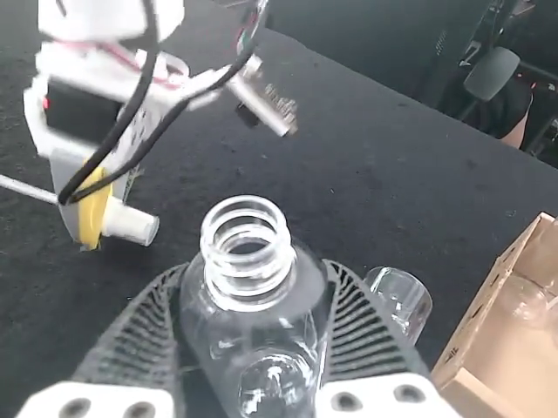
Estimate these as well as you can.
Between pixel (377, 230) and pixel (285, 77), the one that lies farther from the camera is pixel (285, 77).
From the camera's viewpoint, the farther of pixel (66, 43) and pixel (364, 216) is pixel (364, 216).
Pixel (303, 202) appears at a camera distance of 29.0 cm.
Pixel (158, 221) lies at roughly 25.4 cm from the camera.
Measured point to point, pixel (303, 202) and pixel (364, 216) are 4.5 cm apart.
